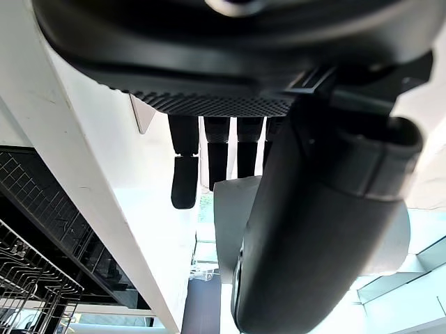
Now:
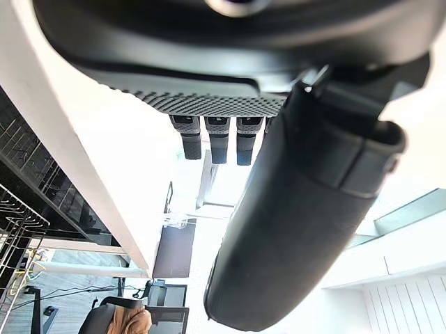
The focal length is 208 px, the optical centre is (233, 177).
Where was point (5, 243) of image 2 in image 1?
[43, 313]
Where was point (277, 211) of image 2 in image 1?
on the gripper
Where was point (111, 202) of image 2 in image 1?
[149, 273]
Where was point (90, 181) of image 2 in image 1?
[133, 257]
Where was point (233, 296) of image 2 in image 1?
on the gripper
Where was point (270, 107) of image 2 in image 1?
on the gripper
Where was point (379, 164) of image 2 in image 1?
on the gripper
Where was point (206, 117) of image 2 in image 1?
on the gripper
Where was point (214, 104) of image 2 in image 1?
on the gripper
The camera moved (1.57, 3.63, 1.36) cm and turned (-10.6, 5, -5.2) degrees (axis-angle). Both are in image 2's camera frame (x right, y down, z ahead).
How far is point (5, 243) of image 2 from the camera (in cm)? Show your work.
Same point in image 1: (43, 313)
Lens distortion: too large to triangulate
Depth: about 50.8 cm
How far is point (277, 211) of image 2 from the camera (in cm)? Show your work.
Same point in image 1: it moves with the camera, so can't triangulate
Depth: about 5.1 cm
